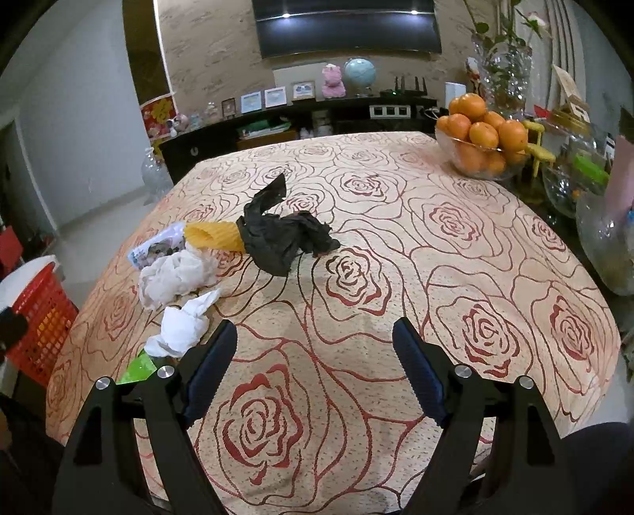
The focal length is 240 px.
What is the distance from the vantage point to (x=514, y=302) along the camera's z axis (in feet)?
0.51

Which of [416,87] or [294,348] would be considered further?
[416,87]

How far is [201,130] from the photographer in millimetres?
1178

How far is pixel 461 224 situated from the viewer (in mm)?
243

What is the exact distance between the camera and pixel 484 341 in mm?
139

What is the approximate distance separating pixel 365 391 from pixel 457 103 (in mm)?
425

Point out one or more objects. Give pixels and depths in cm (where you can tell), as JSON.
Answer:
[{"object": "rose-patterned table", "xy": [396, 246], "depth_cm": 23.0}, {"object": "printed wrapper", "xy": [157, 247], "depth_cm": 21.0}, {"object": "green wrapper", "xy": [138, 370], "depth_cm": 12.3}, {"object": "black crumpled bag", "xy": [277, 234], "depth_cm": 19.5}, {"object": "yellow foam net", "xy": [214, 235]}, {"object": "dark TV cabinet", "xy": [277, 126], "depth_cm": 128.1}]

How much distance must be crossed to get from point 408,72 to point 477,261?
69.81 inches

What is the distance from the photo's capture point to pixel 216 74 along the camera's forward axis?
4.144 feet

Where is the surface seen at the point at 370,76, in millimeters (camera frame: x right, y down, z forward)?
(318, -1058, 1086)

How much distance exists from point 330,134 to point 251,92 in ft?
2.23

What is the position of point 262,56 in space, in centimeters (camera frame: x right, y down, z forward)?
(-33.0, -129.3, 111.4)

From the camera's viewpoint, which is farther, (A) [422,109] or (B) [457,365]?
(A) [422,109]

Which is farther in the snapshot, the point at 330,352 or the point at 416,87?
the point at 416,87

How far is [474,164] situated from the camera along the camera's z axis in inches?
11.96

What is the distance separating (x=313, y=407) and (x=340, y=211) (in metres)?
0.22

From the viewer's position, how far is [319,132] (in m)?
1.37

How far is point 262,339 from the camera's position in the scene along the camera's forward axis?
17.2cm
